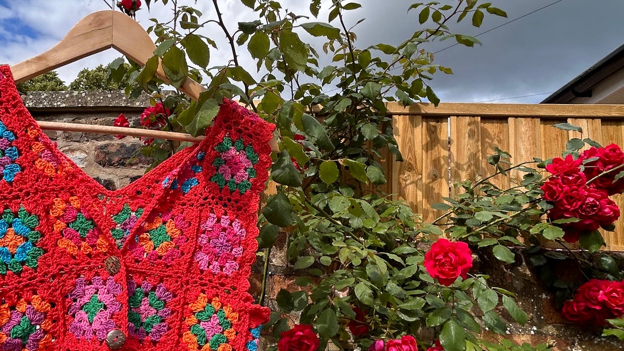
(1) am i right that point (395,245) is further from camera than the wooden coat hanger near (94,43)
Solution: Yes
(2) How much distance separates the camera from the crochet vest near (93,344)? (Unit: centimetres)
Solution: About 62.5 centimetres
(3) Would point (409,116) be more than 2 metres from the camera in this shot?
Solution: No
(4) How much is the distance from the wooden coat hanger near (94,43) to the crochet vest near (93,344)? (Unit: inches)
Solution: About 12.9 inches
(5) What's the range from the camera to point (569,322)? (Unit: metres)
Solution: About 0.819 metres
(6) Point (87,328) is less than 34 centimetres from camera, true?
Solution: No
